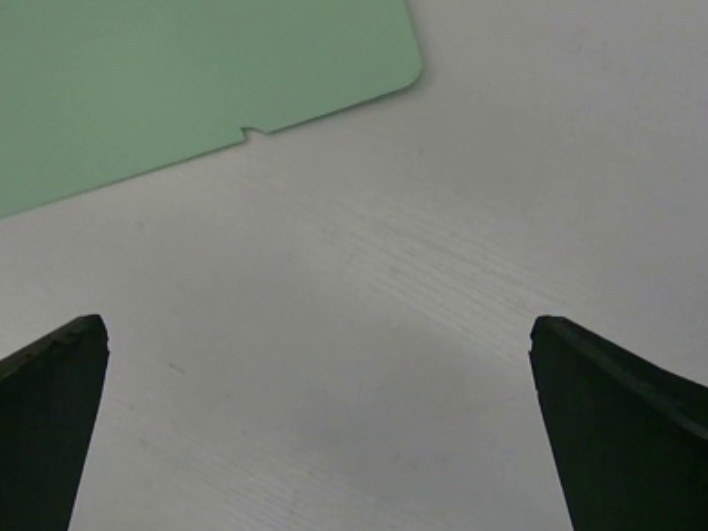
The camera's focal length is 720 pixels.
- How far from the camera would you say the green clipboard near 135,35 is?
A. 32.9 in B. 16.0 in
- B
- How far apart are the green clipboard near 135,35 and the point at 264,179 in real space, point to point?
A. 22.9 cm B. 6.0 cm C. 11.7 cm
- C
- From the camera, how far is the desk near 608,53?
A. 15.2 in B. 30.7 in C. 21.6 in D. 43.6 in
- A
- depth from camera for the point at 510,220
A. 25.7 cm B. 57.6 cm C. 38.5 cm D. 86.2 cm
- C
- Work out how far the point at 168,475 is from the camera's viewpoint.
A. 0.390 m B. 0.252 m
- A
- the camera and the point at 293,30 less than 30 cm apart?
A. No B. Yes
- A
